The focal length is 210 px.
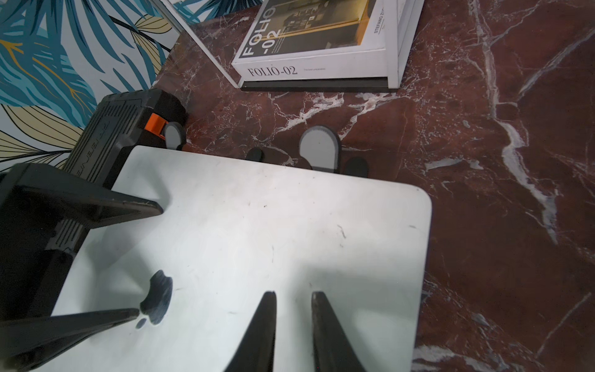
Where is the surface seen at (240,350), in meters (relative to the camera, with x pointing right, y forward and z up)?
(-0.016, 0.063, -0.047)

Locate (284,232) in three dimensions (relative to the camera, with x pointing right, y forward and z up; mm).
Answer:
(-5, 125, -27)

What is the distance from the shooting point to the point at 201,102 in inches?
18.92

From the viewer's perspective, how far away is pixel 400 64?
271 millimetres

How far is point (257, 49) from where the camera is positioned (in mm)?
361

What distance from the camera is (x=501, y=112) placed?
0.220 metres

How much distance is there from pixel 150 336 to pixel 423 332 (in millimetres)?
221

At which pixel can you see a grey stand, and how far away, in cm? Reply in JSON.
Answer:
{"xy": [319, 146], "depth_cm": 14.2}

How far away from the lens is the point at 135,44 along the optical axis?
63.2cm

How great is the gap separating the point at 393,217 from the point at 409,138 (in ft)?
0.610

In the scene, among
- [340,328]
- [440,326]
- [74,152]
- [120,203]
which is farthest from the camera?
[74,152]

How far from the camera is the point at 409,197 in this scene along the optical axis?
0.104 metres

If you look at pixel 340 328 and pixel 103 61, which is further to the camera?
pixel 103 61

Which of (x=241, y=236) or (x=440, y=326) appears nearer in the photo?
(x=241, y=236)

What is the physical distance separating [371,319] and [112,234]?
0.230m

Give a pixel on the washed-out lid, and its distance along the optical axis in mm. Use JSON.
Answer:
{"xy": [257, 225], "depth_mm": 135}

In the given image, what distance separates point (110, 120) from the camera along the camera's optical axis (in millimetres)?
473

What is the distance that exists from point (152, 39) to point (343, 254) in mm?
868

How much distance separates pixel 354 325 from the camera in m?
0.094
